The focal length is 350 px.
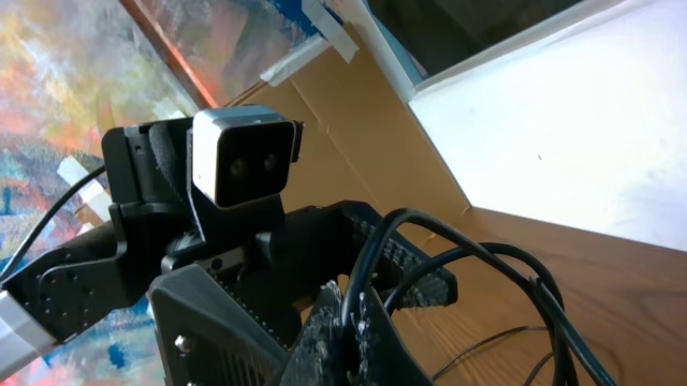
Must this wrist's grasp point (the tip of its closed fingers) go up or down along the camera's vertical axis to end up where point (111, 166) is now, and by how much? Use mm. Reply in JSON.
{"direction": "up", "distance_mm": 51}

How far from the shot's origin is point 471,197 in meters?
0.974

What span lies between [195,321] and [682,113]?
525 mm

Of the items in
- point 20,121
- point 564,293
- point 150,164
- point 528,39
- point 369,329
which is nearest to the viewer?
point 369,329

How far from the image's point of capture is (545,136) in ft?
1.916

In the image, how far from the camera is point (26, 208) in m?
0.790

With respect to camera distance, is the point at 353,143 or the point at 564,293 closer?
the point at 564,293

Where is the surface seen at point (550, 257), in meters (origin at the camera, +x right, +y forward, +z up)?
(0.390, 0.643, -0.124)

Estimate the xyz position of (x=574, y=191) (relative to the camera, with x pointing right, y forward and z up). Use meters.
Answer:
(0.412, 0.607, 0.000)

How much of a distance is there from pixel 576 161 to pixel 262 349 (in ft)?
2.006

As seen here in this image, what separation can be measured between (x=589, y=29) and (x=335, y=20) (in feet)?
2.034

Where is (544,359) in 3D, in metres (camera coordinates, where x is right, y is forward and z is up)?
(0.286, 0.483, -0.236)

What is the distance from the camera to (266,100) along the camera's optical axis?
872 millimetres

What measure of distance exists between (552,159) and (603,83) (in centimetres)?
18.5

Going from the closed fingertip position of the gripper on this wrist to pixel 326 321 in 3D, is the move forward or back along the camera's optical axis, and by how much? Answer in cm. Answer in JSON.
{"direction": "back", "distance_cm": 2.1}

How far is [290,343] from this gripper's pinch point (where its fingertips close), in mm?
101

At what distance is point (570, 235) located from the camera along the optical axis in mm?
659

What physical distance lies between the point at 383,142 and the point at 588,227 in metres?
0.497

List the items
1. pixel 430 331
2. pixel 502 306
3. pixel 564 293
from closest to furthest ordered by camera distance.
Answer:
pixel 564 293
pixel 502 306
pixel 430 331

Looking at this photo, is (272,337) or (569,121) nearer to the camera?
(272,337)

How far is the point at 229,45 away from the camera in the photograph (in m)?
0.850

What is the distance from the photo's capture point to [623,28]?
1.262 feet

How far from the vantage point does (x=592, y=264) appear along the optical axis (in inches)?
22.51

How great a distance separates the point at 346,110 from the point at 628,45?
1.997ft

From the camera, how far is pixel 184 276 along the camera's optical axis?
143mm

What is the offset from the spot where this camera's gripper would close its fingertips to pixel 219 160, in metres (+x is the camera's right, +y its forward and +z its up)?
(-0.051, 0.053, 0.048)

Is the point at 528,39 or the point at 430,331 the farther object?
the point at 430,331
